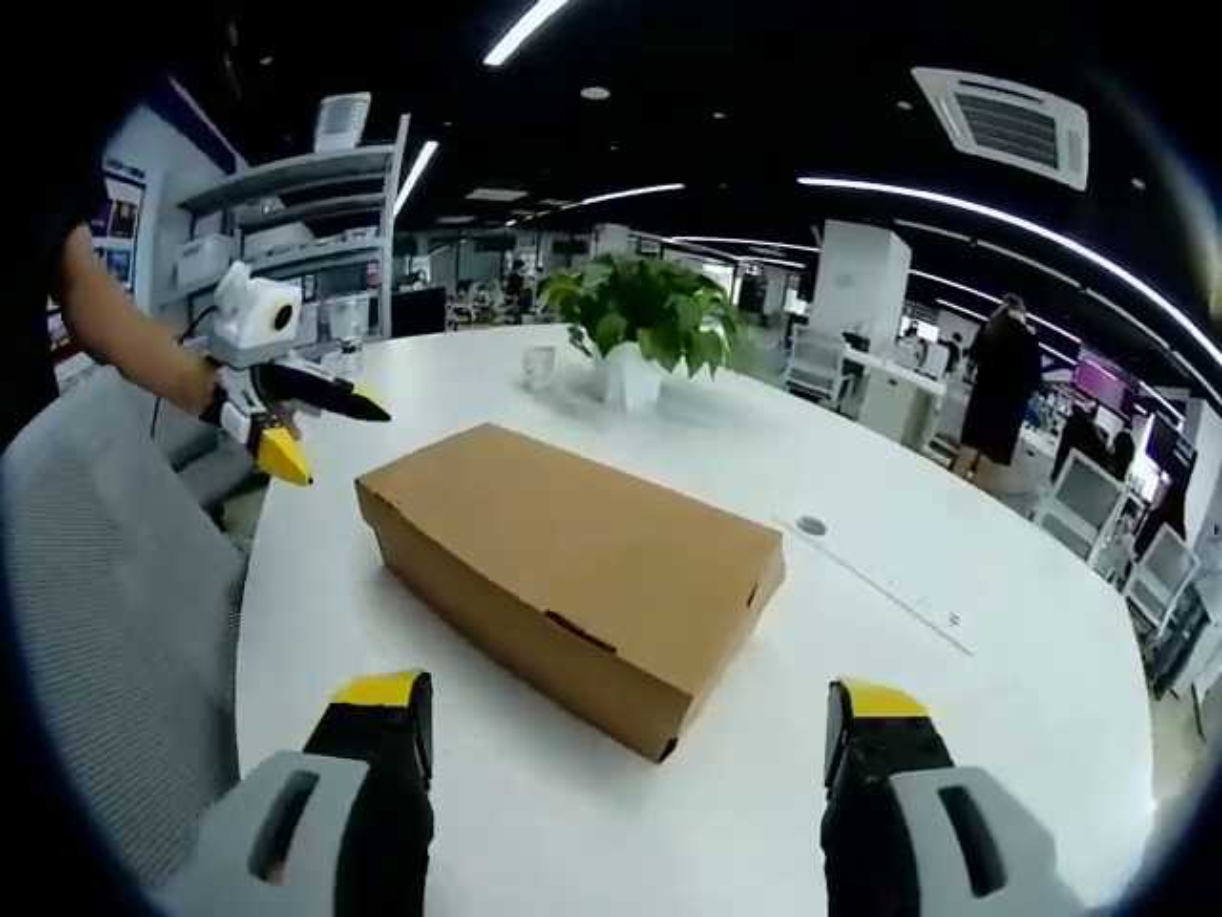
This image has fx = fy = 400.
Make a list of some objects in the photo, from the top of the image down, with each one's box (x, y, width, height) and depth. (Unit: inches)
1. green potted plant: [542, 254, 199, 153], 25.4 in
2. computer monitor: [390, 287, 57, 51], 91.3 in
3. white office chair: [785, 327, 67, 82], 114.3 in
4. white office chair: [920, 344, 29, 36], 150.5 in
5. clear glass cup: [523, 346, 33, 46], 31.6 in
6. brown cardboard box: [357, 424, 428, 336], 8.0 in

